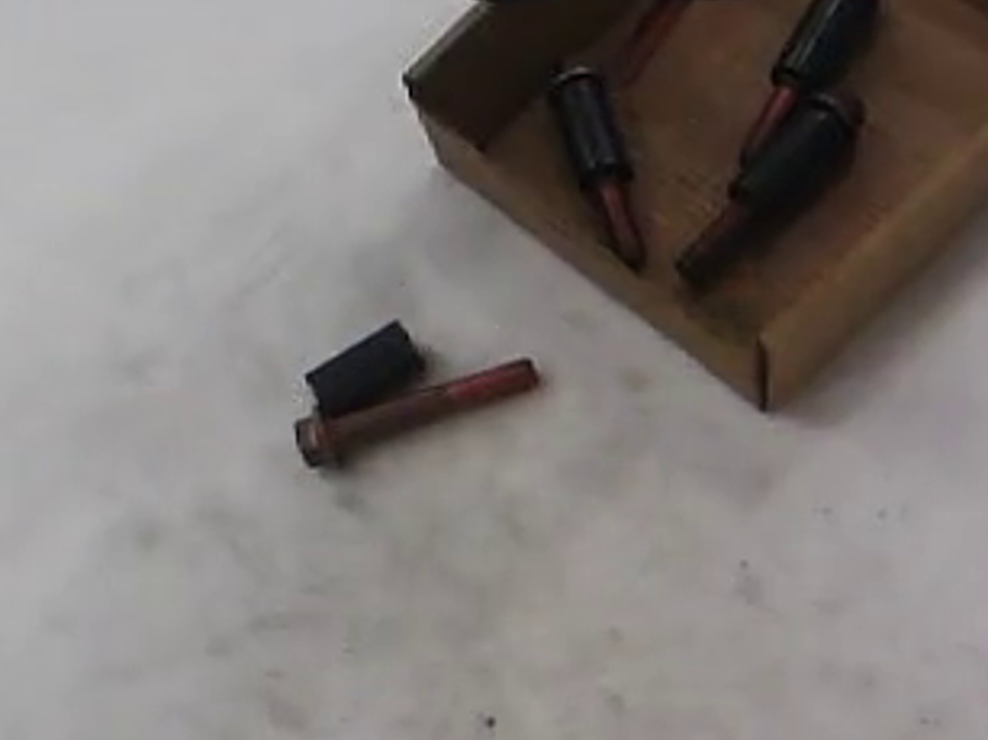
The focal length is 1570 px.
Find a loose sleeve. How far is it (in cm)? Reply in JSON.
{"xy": [362, 361], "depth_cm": 47.0}
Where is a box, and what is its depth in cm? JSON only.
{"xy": [957, 175], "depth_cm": 42.5}
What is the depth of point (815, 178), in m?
0.470
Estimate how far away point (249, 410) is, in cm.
49.0
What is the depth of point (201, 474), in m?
0.484
